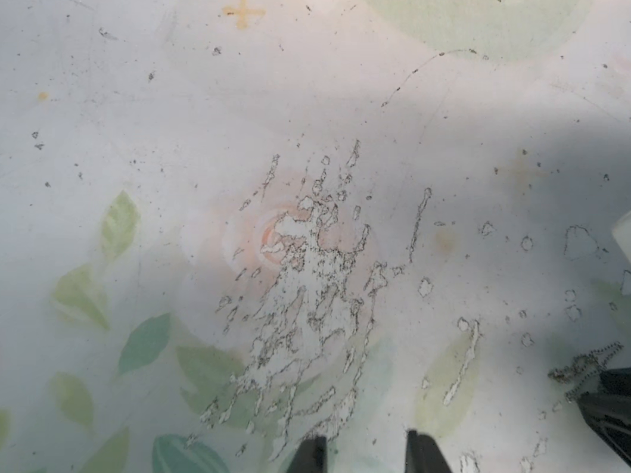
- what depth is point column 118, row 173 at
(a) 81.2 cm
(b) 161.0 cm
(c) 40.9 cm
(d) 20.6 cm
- (d)
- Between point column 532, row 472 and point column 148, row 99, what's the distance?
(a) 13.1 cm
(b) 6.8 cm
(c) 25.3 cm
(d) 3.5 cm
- (c)
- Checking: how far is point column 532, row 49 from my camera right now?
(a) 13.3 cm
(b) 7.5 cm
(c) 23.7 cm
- (c)
